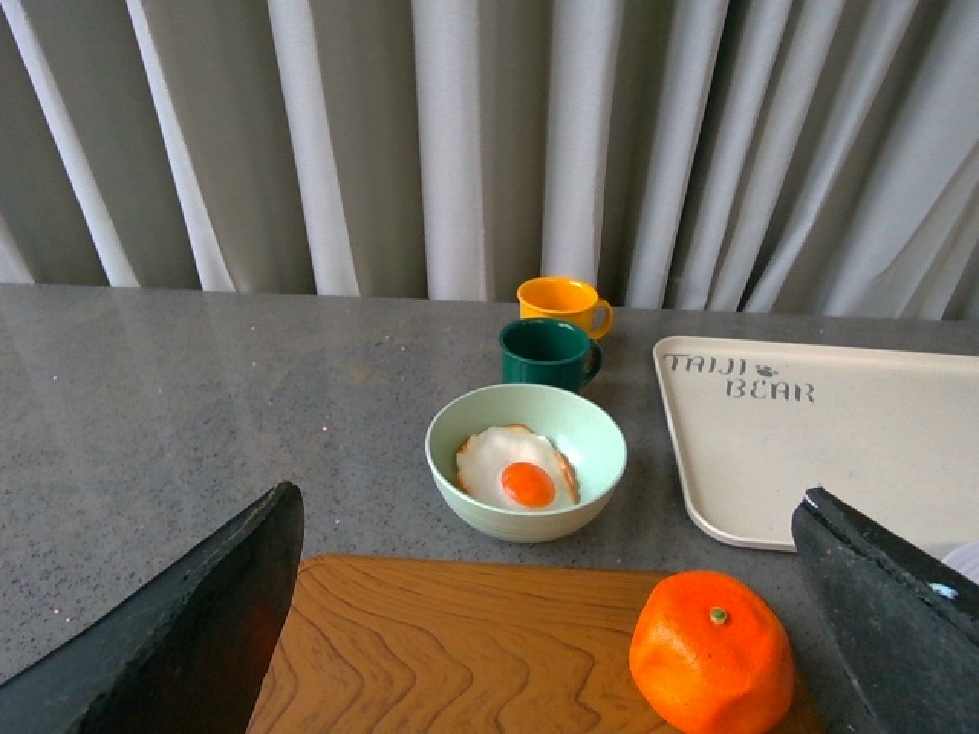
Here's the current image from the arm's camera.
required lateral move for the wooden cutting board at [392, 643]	Left.
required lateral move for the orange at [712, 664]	Right.
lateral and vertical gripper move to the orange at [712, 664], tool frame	Right 0.086 m / down 0.164 m.
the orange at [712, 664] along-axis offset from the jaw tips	0.083 m.
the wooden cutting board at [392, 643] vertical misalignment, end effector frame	Down 0.208 m.
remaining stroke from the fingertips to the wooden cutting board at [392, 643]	0.126 m.
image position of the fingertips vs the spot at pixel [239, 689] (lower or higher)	Higher.
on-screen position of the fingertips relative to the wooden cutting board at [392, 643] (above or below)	Above.
